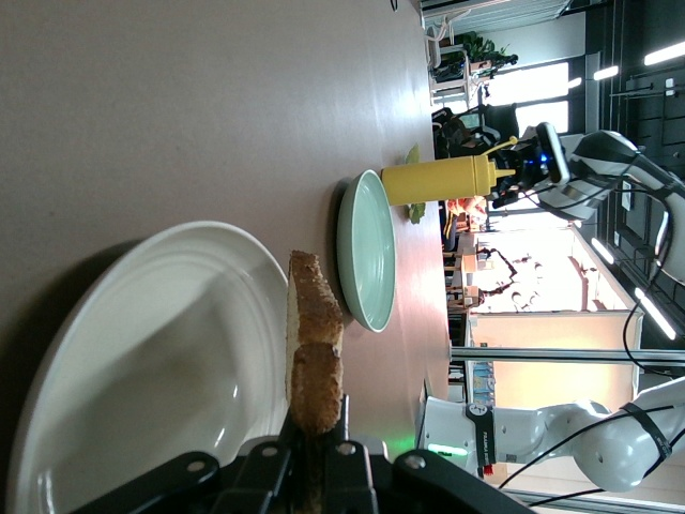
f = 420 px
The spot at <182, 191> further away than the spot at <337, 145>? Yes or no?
no
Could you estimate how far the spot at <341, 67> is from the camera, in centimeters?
52.6
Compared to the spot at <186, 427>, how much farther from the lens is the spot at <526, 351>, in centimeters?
121.6
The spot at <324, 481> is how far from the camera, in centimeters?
10.2
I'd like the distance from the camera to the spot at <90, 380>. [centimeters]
16.4
